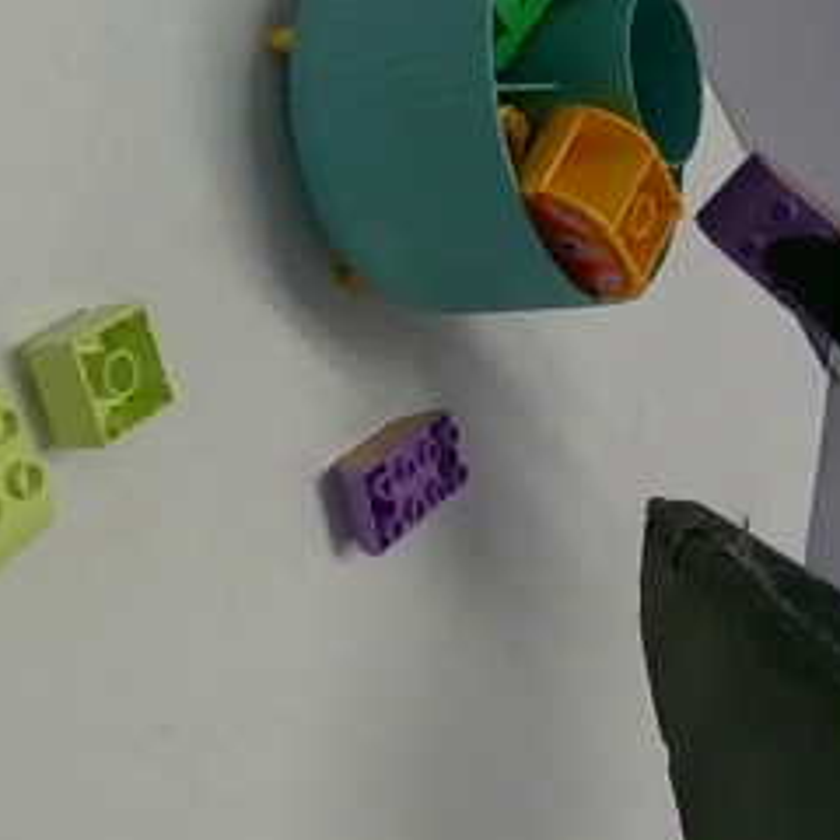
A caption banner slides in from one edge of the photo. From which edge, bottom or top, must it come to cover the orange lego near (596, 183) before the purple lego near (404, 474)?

top

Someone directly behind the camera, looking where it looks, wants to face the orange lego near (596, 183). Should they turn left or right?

right

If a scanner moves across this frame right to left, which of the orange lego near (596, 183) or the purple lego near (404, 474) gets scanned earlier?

the orange lego

